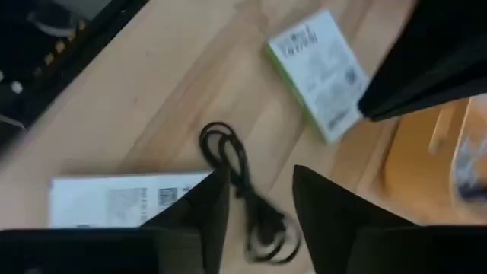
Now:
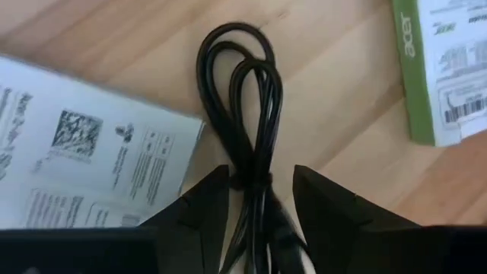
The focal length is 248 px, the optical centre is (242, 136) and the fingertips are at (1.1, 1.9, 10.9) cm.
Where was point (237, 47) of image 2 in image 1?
[216, 132]
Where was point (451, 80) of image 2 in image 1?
[324, 109]
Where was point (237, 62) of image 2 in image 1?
[219, 138]
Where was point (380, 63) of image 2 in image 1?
[291, 109]
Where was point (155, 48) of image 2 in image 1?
[181, 147]
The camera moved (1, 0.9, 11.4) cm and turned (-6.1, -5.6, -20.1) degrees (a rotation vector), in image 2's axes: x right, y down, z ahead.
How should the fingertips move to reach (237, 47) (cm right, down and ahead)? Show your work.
In image 1: (216, 132)
Lens distortion: small
With the camera's turn undone = (216, 132) rotated by (6.1, 5.6, 20.1) degrees = (247, 102)
Shift in y = 102 - 47 = 55 px
Pixels from centre = 102 - 136 = -34 px
Depth = (focal length * move down - pixels from centre * move ahead) / shift = (248 * 0.9 - (-34) * 11.4) / 55 = (223.2 - (-387.6)) / 55 = 610.8 / 55 = 11.1 cm
Right of the camera = (x - centre x) * depth / focal length = (237 - 242) * 11.1 / 248 = -0.2 cm
Down from the camera = (y - centre y) * depth / focal length = (47 - 136) * 11.1 / 248 = -4.0 cm
From the fingertips = (right, down, depth) - fingertips = (-0.2, -4.0, 11.1) - (1.1, 1.9, 10.9) = (-1.3, -5.9, 0.2) cm
Between the fingers? no
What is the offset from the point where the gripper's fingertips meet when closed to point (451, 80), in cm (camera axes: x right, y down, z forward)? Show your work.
In image 1: (324, 109)
Lens distortion: small
With the camera's turn undone = (324, 109) rotated by (6.1, 5.6, 20.1) degrees = (362, 117)
Shift in x = 362 - 451 = -89 px
Pixels from centre = 362 - 242 = 120 px
Depth = (focal length * move right - pixels from centre * move ahead) / shift = (248 * 1 - 120 * 11.4) / (-89) = (248 - 1368) / (-89) = -1120 / (-89) = 12.6 cm
Right of the camera ~ 10.8 cm
Down from the camera ~ -2.9 cm
From the fingertips = (right, down, depth) - fingertips = (10.8, -2.9, 12.6) - (1.1, 1.9, 10.9) = (9.7, -4.8, 1.7) cm
Between the fingers? no
